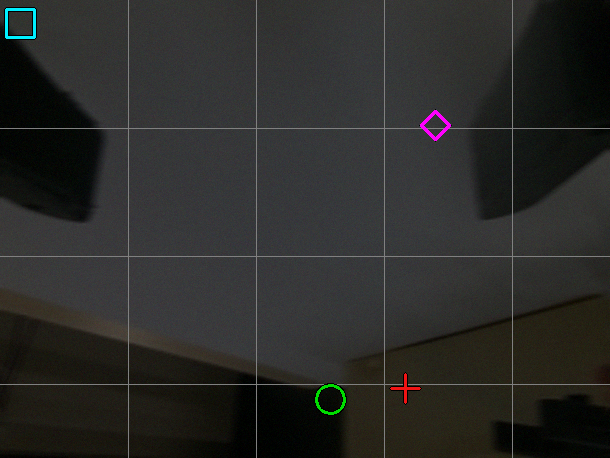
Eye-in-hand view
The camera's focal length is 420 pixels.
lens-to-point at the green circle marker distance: 121 cm
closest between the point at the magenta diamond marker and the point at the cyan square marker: the point at the cyan square marker
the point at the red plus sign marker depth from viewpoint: 48 cm
